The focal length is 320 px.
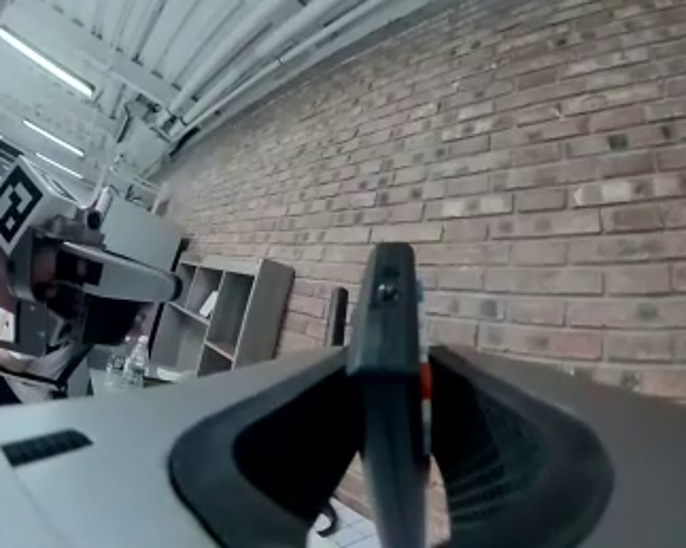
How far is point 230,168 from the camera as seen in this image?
204.6cm

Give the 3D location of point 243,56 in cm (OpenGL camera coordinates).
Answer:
(-72.0, 140.1, -178.2)

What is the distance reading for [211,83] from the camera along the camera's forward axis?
7.617ft

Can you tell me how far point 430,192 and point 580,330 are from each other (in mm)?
503

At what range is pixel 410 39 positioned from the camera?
1.078 meters

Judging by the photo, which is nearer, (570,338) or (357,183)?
(570,338)

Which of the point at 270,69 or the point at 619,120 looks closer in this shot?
the point at 619,120

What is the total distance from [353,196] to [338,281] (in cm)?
28.9

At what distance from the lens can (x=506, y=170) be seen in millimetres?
664

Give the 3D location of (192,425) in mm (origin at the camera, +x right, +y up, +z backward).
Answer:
(-29, -30, -60)

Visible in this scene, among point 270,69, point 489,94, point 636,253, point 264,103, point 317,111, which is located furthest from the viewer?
point 264,103

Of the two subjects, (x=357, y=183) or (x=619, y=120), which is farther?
(x=357, y=183)

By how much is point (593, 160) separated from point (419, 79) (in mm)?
704

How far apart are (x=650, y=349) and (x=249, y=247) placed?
57.30 inches

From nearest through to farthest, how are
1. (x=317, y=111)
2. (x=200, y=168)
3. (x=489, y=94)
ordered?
(x=489, y=94), (x=317, y=111), (x=200, y=168)

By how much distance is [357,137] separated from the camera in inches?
44.35

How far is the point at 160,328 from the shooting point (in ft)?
5.569

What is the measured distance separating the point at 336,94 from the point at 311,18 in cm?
45.5

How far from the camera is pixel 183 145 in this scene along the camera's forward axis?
378.7cm

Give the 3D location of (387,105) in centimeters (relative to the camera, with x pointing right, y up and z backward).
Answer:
(15.6, 61.9, -105.4)

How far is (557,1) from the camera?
608 millimetres

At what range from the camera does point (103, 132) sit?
4.256m

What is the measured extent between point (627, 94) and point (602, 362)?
0.581m
